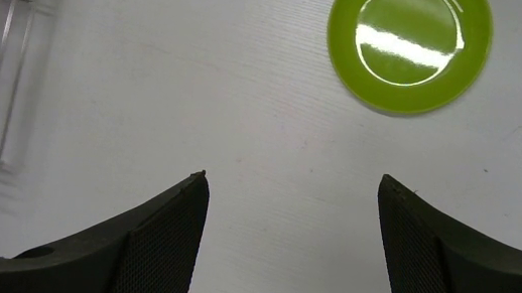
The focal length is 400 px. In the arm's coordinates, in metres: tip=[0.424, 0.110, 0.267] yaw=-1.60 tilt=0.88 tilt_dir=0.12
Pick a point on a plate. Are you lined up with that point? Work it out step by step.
Plate: pixel (410, 34)
Going straight down, the gripper lands at: (345, 151)
Error right in the picture: about 0.062 m
Error up in the picture: about 0.114 m
Picture right, in the arm's axes = (cos(yaw), sin(yaw)) = (cos(-1.60), sin(-1.60)) = (-0.029, -1.000)
Picture up, in the arm's axes = (-sin(yaw), cos(yaw)) = (1.000, -0.029)
Move = error right * picture right + error up * picture up = 0.062 * (-0.029, -1.000) + 0.114 * (1.000, -0.029) = (0.112, -0.065) m
Goal = tip + move = (0.424, 0.110) + (0.112, -0.065) = (0.536, 0.045) m
Distance to move = sqrt(0.112^2 + (-0.065)^2) = 0.129 m
Lined up (within 0.02 m)? 0.129 >= 0.02, so no
